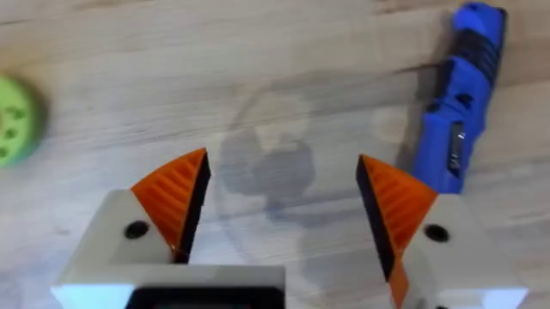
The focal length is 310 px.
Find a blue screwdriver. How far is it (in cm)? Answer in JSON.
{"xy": [457, 106], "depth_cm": 27.6}
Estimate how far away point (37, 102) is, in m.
0.307
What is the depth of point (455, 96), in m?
0.277
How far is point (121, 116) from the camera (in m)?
0.310
